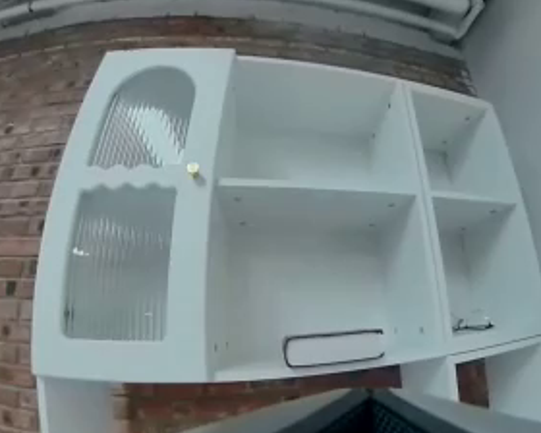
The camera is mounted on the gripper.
### Which is further off, the surface at <387, 16> or the surface at <244, 375>?
[A] the surface at <387, 16> [B] the surface at <244, 375>
[A]

### Depth order question: does the surface at <240, 167> come after the surface at <211, 93> going away from the camera?
[A] Yes [B] No
[A]

### Which is farther from the spot the photo was taken from, the surface at <460, 64> or the surface at <261, 321>?
[A] the surface at <460, 64> [B] the surface at <261, 321>
[A]

### What's the depth to the surface at <176, 53>?
[A] 0.62 metres [B] 1.28 metres
[A]

